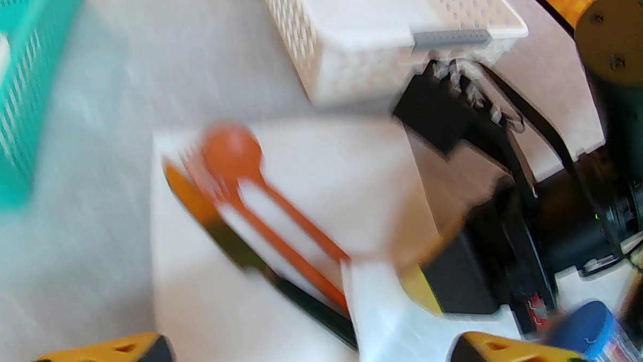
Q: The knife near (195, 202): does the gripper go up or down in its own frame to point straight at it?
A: You'd move down.
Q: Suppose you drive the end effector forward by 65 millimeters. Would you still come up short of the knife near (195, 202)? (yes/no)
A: Yes
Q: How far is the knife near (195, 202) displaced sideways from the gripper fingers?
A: About 6.0 centimeters to the left, I think.
